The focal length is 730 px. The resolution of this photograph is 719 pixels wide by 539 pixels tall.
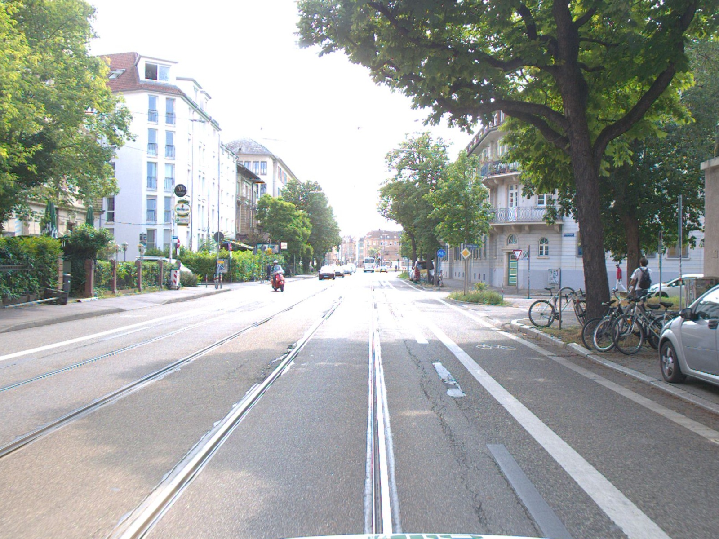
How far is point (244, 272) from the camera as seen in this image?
6109cm

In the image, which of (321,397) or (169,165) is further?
(169,165)

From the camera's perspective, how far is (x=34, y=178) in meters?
22.3

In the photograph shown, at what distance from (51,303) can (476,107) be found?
16100 millimetres

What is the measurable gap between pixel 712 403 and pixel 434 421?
369cm

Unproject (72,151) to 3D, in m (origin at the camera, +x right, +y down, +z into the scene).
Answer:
(-10.06, -3.94, 25.81)

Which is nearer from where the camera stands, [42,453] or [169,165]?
[42,453]

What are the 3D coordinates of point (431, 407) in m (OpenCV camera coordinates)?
(0.79, 1.45, 8.03)

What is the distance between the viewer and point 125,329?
17472mm

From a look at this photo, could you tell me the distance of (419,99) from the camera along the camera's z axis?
18.5 metres

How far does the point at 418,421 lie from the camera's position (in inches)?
284

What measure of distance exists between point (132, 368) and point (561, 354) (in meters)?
7.54

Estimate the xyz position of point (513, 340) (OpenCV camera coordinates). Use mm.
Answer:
(3365, 1488, 15772)

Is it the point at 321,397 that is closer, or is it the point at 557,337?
the point at 321,397

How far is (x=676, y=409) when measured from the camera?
26.8ft

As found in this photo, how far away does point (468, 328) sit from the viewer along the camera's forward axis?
18936 millimetres

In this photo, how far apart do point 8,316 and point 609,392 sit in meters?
16.3

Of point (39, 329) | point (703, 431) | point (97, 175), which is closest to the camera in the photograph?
point (703, 431)

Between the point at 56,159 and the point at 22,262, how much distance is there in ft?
12.8

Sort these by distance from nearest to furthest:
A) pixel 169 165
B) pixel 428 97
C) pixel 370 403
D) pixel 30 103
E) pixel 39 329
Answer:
pixel 370 403, pixel 39 329, pixel 428 97, pixel 30 103, pixel 169 165

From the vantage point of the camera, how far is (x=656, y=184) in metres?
32.2

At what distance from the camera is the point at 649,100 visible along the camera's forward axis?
15.0 meters

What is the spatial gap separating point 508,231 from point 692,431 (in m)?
45.6
